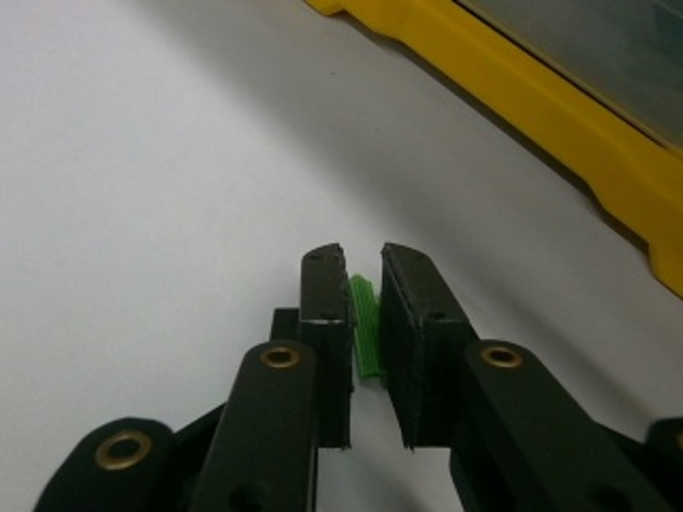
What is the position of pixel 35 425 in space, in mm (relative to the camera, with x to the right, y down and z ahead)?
(-63, 35, 92)

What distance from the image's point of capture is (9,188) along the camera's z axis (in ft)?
0.380

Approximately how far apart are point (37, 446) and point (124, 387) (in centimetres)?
1.9

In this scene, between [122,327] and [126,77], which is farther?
[126,77]

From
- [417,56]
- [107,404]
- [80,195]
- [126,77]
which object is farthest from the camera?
[417,56]

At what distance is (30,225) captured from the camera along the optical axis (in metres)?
0.112

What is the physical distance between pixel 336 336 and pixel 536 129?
0.343 ft

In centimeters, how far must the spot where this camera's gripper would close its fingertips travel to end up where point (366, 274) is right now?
0.5

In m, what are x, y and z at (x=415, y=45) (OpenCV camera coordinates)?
(0.024, -0.069, 0.154)

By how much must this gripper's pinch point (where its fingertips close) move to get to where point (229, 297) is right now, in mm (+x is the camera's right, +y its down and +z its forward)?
(-31, 4, 0)

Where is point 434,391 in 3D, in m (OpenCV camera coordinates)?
(0.014, 0.021, 0.073)

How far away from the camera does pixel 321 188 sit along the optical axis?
0.133 meters

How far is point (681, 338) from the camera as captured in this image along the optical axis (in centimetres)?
13.0

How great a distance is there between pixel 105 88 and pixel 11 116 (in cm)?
2.7

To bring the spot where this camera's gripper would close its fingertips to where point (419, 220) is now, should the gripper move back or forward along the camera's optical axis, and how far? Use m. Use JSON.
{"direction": "forward", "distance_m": 0.022}

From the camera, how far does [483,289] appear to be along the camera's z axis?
0.127m

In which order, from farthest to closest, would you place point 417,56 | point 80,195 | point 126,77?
point 417,56 > point 126,77 > point 80,195

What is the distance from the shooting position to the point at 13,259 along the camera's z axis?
0.107m

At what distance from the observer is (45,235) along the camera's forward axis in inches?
4.39

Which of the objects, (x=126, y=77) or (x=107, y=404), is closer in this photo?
(x=107, y=404)

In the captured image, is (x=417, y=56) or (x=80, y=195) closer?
(x=80, y=195)

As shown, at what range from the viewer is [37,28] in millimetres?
145

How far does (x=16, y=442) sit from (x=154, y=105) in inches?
3.80

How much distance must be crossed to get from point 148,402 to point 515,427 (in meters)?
0.077

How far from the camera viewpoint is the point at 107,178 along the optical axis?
0.402ft

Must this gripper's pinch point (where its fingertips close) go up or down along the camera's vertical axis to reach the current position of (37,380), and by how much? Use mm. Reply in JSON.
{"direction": "down", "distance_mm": 20}

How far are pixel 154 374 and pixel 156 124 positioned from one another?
0.074 metres
